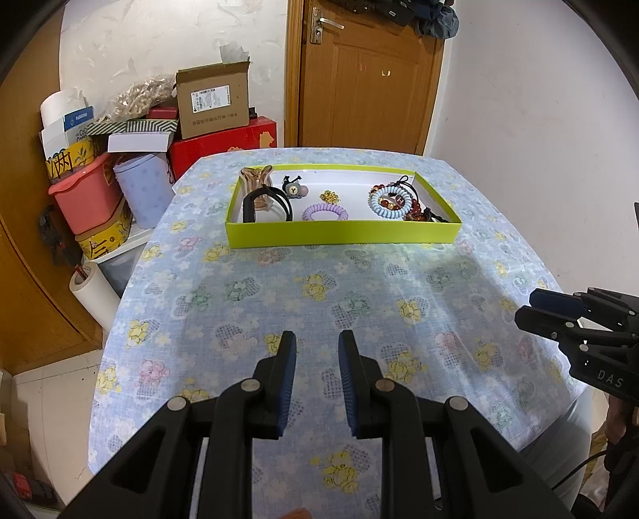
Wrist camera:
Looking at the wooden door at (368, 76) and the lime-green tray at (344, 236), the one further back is the wooden door.
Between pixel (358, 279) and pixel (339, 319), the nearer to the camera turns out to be pixel (339, 319).
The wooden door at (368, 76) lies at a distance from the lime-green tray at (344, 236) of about 1.123 metres.
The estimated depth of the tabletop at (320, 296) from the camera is 0.221 metres.
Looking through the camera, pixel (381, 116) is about 1.095 metres away.
